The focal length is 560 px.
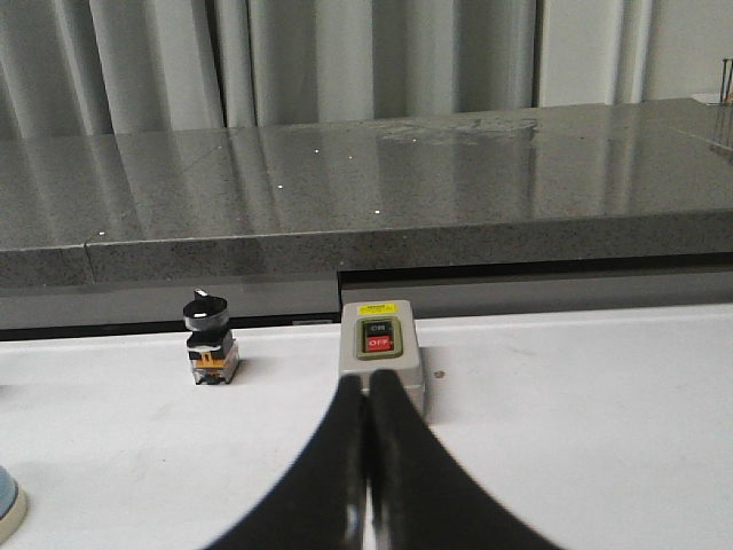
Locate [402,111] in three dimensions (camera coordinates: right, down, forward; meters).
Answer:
(0.082, -0.308, 1.159)

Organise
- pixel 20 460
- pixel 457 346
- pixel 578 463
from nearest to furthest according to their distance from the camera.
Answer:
pixel 578 463
pixel 20 460
pixel 457 346

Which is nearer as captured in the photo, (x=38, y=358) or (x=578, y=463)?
(x=578, y=463)

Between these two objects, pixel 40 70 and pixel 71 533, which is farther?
pixel 40 70

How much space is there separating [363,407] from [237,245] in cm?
43.3

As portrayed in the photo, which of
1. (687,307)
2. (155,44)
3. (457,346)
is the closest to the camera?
(457,346)

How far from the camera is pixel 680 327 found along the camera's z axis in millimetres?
500

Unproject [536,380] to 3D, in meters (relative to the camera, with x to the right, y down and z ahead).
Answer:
(0.135, 0.093, 0.441)

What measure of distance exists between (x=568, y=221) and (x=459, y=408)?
19.6 centimetres

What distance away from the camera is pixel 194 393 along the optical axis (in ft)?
1.488

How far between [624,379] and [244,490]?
0.954ft

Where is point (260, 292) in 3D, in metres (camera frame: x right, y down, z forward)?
(-0.098, 0.030, 0.542)

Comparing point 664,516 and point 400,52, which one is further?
point 400,52

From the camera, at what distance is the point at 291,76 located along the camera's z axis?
3.601ft

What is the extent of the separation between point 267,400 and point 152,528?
0.127 meters

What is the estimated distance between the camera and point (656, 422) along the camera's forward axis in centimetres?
39.0

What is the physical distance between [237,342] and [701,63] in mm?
966

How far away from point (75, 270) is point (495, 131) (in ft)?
2.075

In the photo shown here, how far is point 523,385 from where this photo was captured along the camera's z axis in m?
0.436

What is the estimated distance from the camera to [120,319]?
55.6 cm

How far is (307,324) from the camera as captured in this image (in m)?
0.556

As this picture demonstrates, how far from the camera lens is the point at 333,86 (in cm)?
111.8

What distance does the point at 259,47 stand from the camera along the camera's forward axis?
104.1cm
